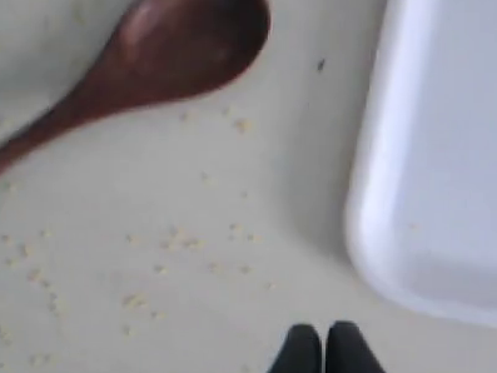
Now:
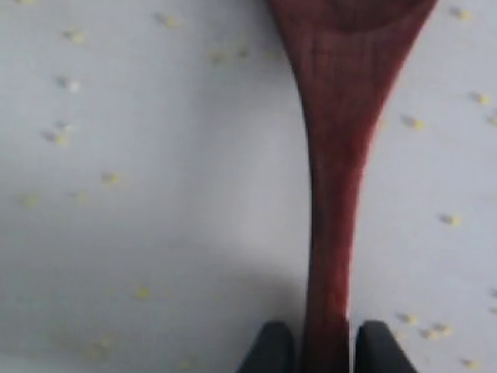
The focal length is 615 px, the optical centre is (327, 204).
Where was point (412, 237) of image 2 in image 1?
[183, 184]
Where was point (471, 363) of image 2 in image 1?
[215, 267]
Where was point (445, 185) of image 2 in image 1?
[205, 157]
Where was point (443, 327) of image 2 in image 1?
[197, 241]
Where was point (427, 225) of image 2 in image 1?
[192, 179]
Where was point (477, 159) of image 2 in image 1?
[225, 145]
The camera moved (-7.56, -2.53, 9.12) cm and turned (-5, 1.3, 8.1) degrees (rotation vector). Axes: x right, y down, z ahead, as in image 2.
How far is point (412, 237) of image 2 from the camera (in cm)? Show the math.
In image 1: (183, 184)
Lens distortion: small
With the camera's turn undone = (183, 184) rotated by (5, -1.3, -8.1) degrees = (162, 152)
Parallax in x = 162 − 412 = -250 px
Pixels from centre = 162 − 327 = -165 px
Depth = (focal length × move right − pixels from centre × move ahead) ÷ parallax = (615 × (-7.56) − (-165) × 9.12) ÷ (-250) = (-4649.4 − (-1504.8)) ÷ (-250) = -3144.6 ÷ (-250) = 12.6 cm
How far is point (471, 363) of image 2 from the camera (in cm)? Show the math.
In image 1: (215, 267)
Lens distortion: small
With the camera's turn undone = (215, 267) rotated by (5, -1.3, -8.1) degrees = (208, 230)
Parallax in x = 208 − 471 = -263 px
Pixels from centre = 208 − 327 = -119 px
Depth = (focal length × move right − pixels from centre × move ahead) ÷ parallax = (615 × (-7.56) − (-119) × 9.12) ÷ (-263) = (-4649.4 − (-1085.28)) ÷ (-263) = -3564.12 ÷ (-263) = 13.6 cm
